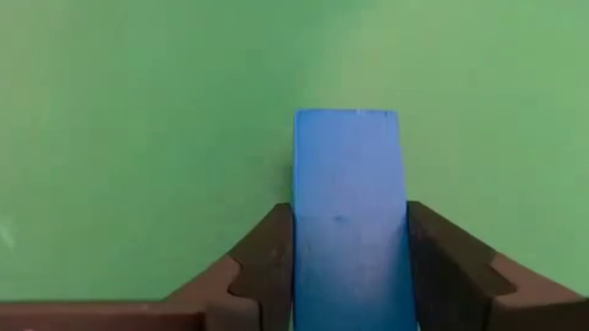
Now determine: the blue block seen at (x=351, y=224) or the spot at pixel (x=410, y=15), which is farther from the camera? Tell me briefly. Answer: The spot at pixel (x=410, y=15).
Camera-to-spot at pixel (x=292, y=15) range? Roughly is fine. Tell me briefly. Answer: About 0.15 m.
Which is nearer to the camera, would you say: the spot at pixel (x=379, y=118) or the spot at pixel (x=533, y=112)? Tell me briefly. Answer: Looks like the spot at pixel (x=379, y=118).
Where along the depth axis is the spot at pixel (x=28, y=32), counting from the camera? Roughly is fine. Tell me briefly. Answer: The spot at pixel (x=28, y=32) sits about 0.14 m away.
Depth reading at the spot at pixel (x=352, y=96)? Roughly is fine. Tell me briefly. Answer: That's 0.14 m.
